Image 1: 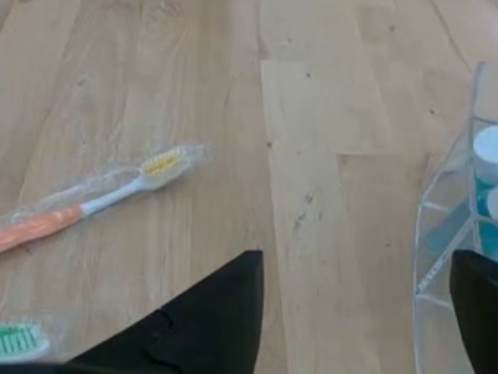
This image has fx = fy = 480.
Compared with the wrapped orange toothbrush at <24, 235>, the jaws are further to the right in the image.
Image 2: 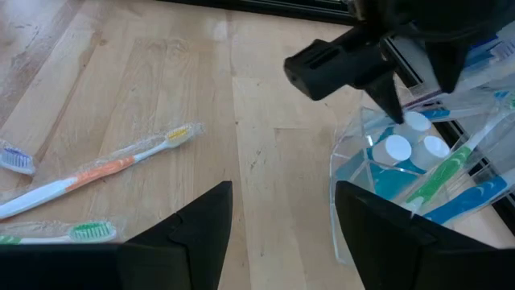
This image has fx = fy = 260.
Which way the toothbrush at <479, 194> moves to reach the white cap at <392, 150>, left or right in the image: left.
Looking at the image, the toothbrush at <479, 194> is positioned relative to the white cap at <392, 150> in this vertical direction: down.
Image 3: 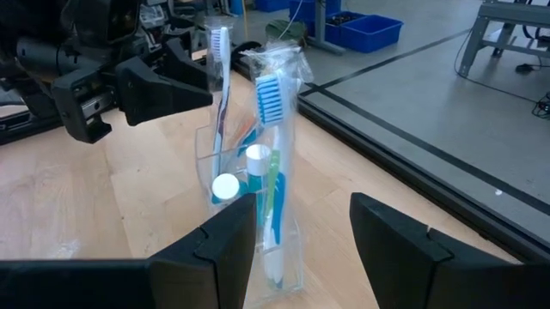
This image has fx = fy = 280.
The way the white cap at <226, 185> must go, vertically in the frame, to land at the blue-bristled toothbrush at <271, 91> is up.
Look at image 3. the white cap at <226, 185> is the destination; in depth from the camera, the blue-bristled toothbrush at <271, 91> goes farther
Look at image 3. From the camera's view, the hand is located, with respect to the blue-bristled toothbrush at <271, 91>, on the right.
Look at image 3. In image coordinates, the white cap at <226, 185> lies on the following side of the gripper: left.
